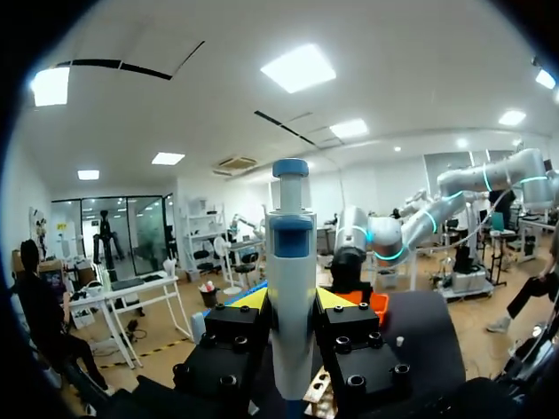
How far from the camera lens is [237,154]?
3.893m

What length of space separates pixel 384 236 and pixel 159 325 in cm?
267.7

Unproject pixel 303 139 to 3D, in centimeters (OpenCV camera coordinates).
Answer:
(46.0, -135.8, 346.9)

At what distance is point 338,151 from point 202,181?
372.2 centimetres

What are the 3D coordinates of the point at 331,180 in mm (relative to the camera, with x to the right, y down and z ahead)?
(1574, -890, 5558)

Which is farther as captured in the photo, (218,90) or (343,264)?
(218,90)

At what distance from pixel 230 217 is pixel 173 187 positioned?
1982mm

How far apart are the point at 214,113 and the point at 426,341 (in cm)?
283.7

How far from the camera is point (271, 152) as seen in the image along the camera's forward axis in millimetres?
4016

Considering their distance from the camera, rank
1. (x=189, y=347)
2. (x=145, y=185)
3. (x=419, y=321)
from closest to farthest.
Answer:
(x=419, y=321)
(x=189, y=347)
(x=145, y=185)

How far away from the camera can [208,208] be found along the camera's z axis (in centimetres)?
510.4

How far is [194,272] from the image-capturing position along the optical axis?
3.796 metres

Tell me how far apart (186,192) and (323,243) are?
4.221m

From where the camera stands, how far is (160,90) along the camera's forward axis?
1414 millimetres

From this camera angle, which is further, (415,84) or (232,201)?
(232,201)

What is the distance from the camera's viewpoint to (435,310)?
0.470m

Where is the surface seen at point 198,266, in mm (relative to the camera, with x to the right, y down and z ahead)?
(-1439, 986, 2989)

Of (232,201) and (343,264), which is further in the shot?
(232,201)

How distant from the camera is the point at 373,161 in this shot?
4799mm

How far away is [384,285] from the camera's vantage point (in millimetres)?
2206

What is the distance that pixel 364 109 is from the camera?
7.681ft

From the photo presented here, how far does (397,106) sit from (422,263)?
2.863 meters

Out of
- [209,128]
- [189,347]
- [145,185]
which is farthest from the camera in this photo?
[145,185]
